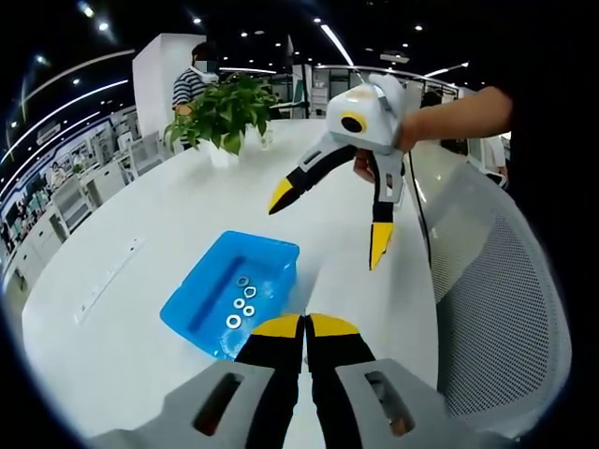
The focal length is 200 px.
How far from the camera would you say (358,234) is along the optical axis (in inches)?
13.82

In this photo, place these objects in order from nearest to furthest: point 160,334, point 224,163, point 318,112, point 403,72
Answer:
point 160,334
point 224,163
point 403,72
point 318,112

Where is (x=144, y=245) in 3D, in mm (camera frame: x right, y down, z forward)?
(-358, 45, 339)

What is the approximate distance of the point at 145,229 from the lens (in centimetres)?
38.7

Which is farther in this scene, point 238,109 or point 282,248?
point 238,109

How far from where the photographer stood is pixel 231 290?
259 millimetres

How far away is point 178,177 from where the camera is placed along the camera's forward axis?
64.9cm

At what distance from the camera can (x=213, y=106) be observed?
48.6 centimetres

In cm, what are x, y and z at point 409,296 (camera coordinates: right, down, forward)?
(15.0, 10.0, 23.9)

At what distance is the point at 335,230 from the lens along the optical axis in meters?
0.36

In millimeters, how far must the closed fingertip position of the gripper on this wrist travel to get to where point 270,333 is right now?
38

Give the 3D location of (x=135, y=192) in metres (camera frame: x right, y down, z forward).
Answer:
(-0.702, -0.139, 0.596)

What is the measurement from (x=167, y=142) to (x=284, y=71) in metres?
5.70

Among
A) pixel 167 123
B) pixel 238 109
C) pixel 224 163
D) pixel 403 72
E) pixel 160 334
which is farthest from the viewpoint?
pixel 403 72

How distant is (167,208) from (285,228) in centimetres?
36.6

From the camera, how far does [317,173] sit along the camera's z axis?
24.0 cm

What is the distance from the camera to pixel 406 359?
0.17 metres

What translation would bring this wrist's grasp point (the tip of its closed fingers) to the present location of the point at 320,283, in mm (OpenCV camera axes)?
(21, 24, 155)

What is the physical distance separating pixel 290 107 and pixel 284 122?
32.6 centimetres

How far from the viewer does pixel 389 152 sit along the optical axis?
194 millimetres

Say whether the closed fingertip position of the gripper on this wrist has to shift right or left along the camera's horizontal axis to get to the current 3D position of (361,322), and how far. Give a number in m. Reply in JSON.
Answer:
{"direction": "right", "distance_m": 0.069}

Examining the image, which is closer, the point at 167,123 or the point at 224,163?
the point at 224,163

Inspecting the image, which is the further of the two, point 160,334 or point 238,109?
point 238,109

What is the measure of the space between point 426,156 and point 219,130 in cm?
394.8

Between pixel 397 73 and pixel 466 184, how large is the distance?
619.3 cm

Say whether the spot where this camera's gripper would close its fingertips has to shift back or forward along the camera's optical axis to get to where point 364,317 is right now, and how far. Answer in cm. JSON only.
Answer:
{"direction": "forward", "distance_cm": 10.7}

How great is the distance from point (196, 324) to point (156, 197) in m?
0.52
